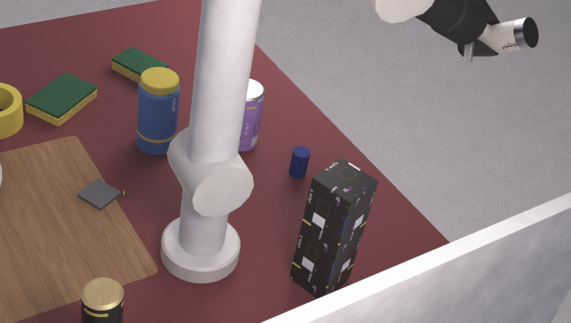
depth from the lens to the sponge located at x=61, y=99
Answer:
approx. 1.5 metres
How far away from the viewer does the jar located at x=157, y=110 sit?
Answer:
approx. 1.4 metres
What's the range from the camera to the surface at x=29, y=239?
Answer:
approx. 1.2 metres
